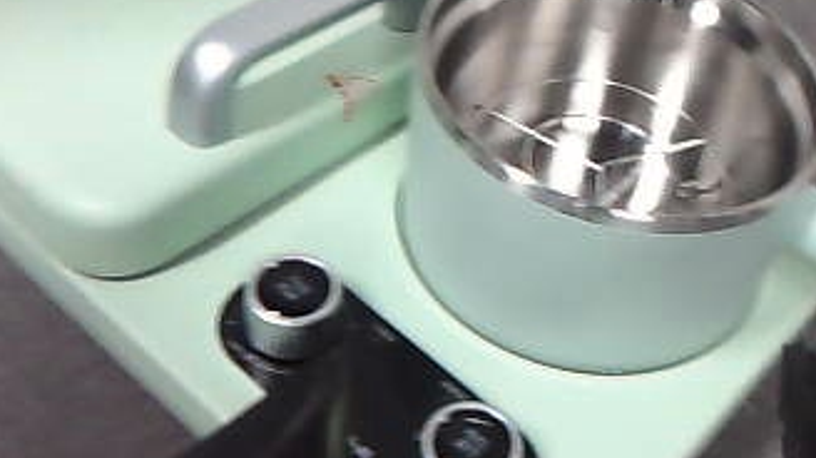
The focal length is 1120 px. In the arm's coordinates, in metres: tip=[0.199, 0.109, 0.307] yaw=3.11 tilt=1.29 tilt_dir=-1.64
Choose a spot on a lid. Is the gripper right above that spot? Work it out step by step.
Lid: pixel (31, 46)
Spot straight below the gripper: below the image
Gap right in the image ≈ -0.184 m
Gap up in the image ≈ 0.284 m
Image right, in the arm's axes = (cos(yaw), sin(yaw)) = (cos(3.11), sin(3.11)) = (-1.000, 0.032)
Image up, in the arm's axes = (-sin(yaw), cos(yaw)) = (-0.032, -1.000)
Move = gap right * image right + gap up * image up = -0.184 * (-1.000, 0.032) + 0.284 * (-0.032, -1.000) = (0.175, -0.290) m
Goal = tip + move = (0.199, 0.109) + (0.175, -0.290) = (0.374, -0.181) m
Distance to move = sqrt(0.175^2 + (-0.290)^2) = 0.339 m
Lined up (within 0.02 m)? 0.339 >= 0.02, so no
